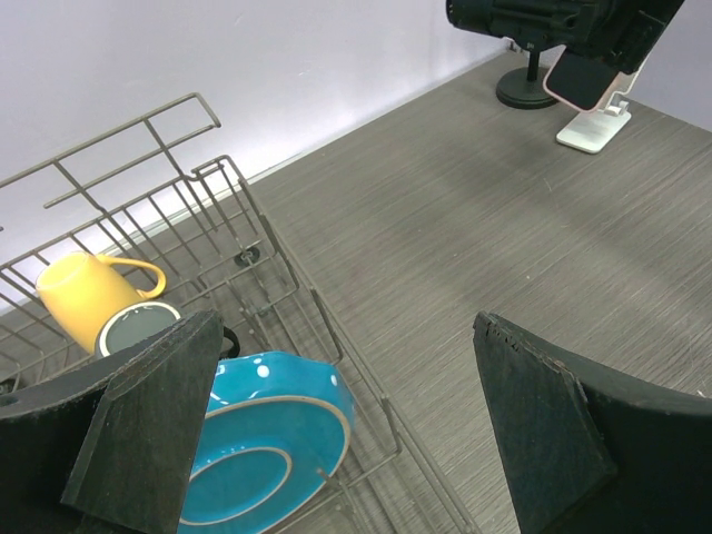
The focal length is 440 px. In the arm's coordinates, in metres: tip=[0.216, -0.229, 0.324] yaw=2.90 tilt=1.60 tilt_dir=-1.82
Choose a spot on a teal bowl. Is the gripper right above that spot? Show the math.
Teal bowl: pixel (278, 425)
Going straight down, the gripper lands at: (410, 521)
Gap right in the image ≈ -0.070 m
Gap up in the image ≈ 0.025 m
Image right, in the arm's axes = (cos(yaw), sin(yaw)) = (cos(2.90), sin(2.90)) = (-0.971, 0.239)
Image up, in the arm's axes = (-sin(yaw), cos(yaw)) = (-0.239, -0.971)
Move = gap right * image right + gap up * image up = -0.070 * (-0.971, 0.239) + 0.025 * (-0.239, -0.971) = (0.062, -0.041) m
Goal = tip + move = (0.216, -0.229) + (0.062, -0.041) = (0.278, -0.270) m
Distance to move = sqrt(0.062^2 + (-0.041)^2) = 0.074 m
Lined up (within 0.02 m)? 0.074 >= 0.02, so no
